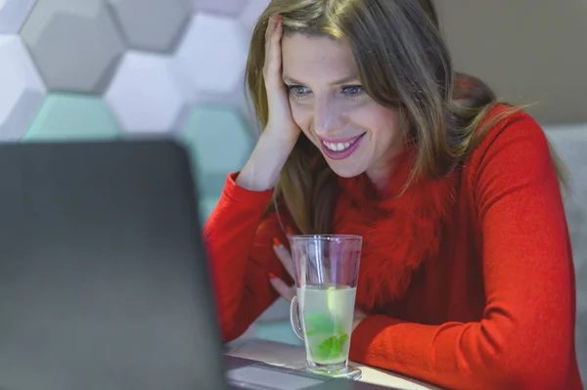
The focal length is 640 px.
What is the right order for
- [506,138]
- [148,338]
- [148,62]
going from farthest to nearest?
[148,62]
[506,138]
[148,338]

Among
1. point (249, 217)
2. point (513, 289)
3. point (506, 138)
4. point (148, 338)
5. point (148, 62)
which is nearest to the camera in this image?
point (148, 338)

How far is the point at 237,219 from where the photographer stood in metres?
1.17

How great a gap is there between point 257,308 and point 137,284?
2.87 ft

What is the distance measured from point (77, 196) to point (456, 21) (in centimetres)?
150

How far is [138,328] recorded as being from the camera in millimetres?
446

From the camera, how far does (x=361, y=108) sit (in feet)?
3.45

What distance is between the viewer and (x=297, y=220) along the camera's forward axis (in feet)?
4.24

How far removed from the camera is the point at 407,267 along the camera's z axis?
43.0 inches

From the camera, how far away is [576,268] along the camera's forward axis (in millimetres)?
1242

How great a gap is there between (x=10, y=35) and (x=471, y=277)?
94cm

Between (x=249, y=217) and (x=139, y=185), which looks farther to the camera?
(x=249, y=217)

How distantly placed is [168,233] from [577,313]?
41.0 inches

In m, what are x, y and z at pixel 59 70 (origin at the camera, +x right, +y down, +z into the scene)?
(-0.46, -0.24, 1.25)

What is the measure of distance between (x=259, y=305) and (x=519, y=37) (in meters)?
0.95

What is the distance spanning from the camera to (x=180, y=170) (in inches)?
17.5

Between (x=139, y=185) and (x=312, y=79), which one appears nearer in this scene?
(x=139, y=185)

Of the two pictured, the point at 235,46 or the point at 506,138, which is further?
the point at 235,46

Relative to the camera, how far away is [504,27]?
5.41 ft

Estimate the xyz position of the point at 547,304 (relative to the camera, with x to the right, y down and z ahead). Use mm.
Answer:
(326, 141, 827)

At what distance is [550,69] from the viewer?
5.15 ft

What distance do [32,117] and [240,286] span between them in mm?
509

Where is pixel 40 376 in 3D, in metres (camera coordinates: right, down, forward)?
(-0.17, 0.13, 0.44)
